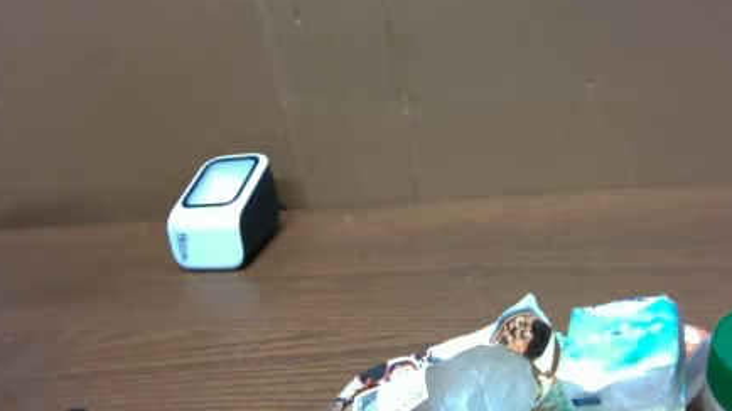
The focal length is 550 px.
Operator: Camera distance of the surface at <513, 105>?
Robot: 57.2 cm
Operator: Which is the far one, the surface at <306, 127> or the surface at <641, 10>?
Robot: the surface at <306, 127>
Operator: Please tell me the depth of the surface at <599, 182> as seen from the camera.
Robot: 57.5 cm
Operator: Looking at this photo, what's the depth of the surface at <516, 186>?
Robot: 60.5 cm
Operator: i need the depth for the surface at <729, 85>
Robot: 50.2 cm
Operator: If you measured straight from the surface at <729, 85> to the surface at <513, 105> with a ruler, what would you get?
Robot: 19.9 cm
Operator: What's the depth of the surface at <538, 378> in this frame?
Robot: 26.3 cm
